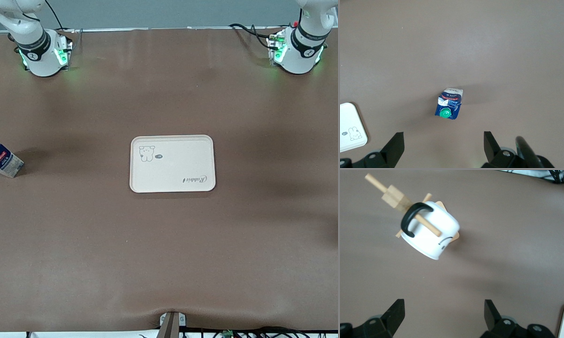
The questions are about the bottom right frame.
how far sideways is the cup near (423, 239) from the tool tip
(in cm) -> Left: 4.4 cm.
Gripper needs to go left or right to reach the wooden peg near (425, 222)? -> Left.
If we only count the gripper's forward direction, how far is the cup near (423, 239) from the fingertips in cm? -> 9.3 cm.
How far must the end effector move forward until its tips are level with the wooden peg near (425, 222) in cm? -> 6.0 cm.
